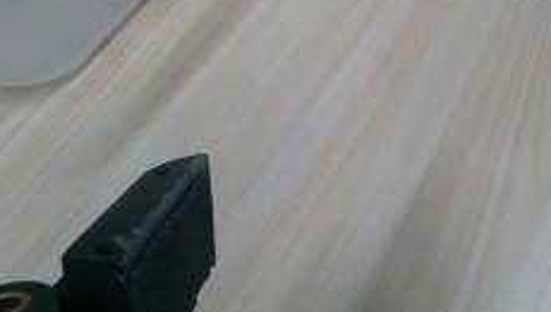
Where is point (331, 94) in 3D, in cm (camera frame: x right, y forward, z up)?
(1.9, 17.5, 2.1)

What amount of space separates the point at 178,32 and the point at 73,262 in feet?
0.431

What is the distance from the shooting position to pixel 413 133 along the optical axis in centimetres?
16.8

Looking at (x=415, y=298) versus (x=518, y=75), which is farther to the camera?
(x=518, y=75)

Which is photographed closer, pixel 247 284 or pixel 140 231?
pixel 140 231

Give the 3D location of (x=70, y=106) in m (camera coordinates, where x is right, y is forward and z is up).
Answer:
(-0.063, 0.172, 0.015)

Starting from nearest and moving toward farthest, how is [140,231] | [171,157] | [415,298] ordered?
1. [140,231]
2. [415,298]
3. [171,157]

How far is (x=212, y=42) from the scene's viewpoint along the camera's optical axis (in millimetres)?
185

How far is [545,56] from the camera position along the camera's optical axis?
18.5cm

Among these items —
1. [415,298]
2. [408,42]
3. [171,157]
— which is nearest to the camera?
[415,298]

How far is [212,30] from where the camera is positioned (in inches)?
7.40

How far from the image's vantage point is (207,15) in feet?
0.627

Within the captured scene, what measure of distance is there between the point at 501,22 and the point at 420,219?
0.093 metres

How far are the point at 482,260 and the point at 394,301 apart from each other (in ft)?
0.099

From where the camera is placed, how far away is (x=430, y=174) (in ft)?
0.527

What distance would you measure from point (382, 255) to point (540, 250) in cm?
4.9

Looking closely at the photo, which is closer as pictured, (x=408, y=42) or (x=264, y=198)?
(x=264, y=198)

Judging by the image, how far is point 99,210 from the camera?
0.508ft

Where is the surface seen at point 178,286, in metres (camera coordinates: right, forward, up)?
(-0.014, 0.080, -0.020)

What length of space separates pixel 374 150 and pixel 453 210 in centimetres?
3.1

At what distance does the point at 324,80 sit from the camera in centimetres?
17.8

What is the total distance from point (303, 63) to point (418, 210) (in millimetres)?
65

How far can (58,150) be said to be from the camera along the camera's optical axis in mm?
164
